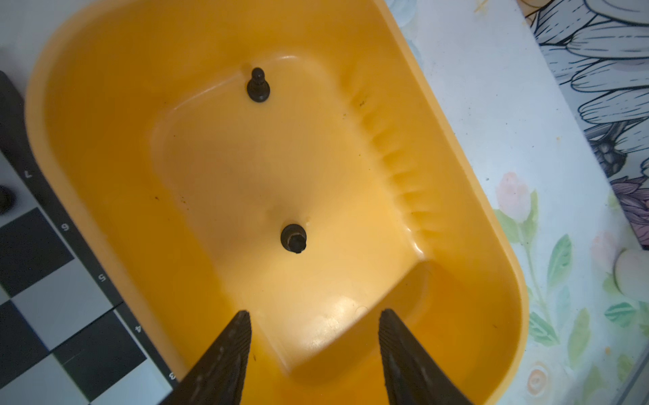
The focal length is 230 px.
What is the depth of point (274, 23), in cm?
13.7
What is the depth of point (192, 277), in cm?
12.6
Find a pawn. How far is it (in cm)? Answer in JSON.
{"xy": [258, 86], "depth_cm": 15.3}
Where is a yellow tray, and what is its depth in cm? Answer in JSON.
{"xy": [105, 140], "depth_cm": 11.1}
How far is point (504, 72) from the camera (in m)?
0.223
